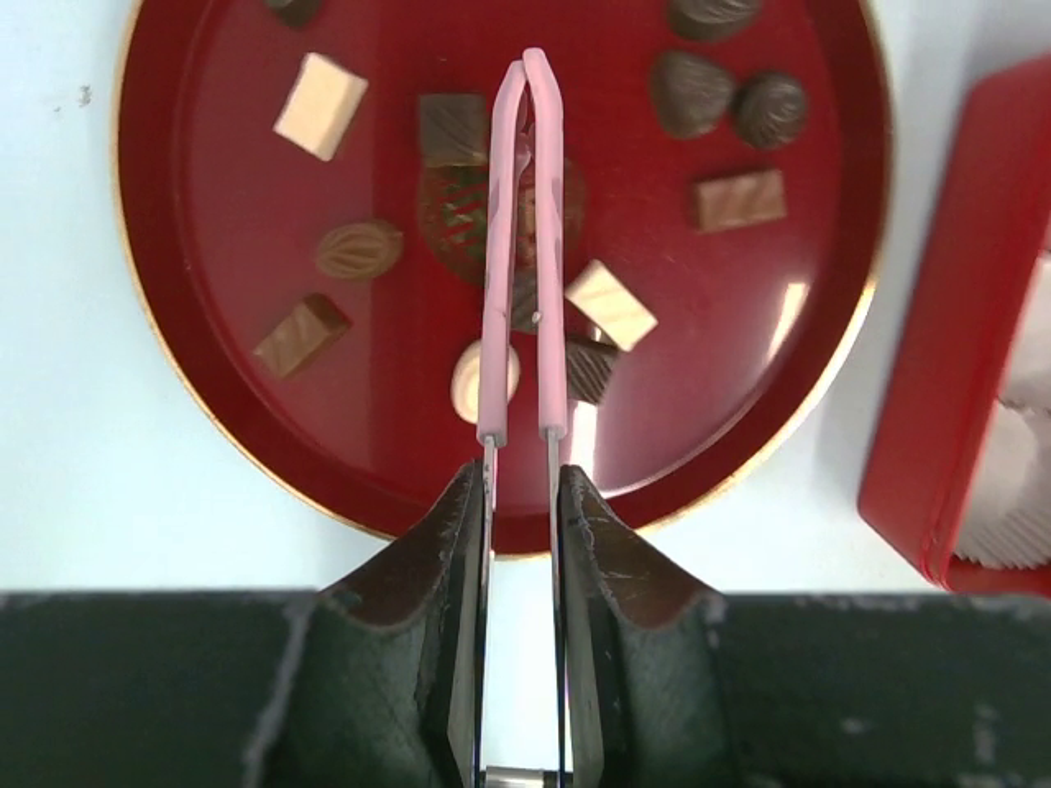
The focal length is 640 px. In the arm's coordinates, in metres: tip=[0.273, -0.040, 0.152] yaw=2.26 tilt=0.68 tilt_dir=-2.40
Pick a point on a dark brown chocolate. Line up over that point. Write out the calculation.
Dark brown chocolate: at (772, 105)
Spot straight below the gripper: (540, 376)
Offset right in the image ≈ 0.089 m
Offset up in the image ≈ 0.107 m
Image right, in the arm's axes = (cos(yaw), sin(yaw)) = (cos(2.26), sin(2.26)) = (-0.636, 0.772)
Image up, in the arm's axes = (-sin(yaw), cos(yaw)) = (-0.772, -0.636)
Move = offset right × image right + offset up × image up = 0.089 × (-0.636, 0.772) + 0.107 × (-0.772, -0.636) = (-0.139, 0.001) m
New position = tip + move = (0.273, -0.040) + (-0.139, 0.001) = (0.134, -0.039) m
Distance to move = √((-0.139)² + 0.001²) = 0.139 m
Lined up to begin with (within 0.02 m)? 0.139 ≥ 0.02, so no
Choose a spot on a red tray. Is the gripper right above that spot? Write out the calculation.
Red tray: at (227, 206)
Spot straight below the gripper: (540, 376)
Offset right in the image ≈ -0.134 m
Offset up in the image ≈ 0.074 m
Image right, in the arm's axes = (cos(yaw), sin(yaw)) = (cos(2.26), sin(2.26)) = (-0.636, 0.772)
Image up, in the arm's axes = (-sin(yaw), cos(yaw)) = (-0.772, -0.636)
Move = offset right × image right + offset up × image up = -0.134 × (-0.636, 0.772) + 0.074 × (-0.772, -0.636) = (0.028, -0.151) m
New position = tip + move = (0.273, -0.040) + (0.028, -0.151) = (0.301, -0.191) m
Distance to move = √(0.028² + (-0.151)²) = 0.154 m
Lined up (within 0.02 m)? 0.154 ≥ 0.02, so no
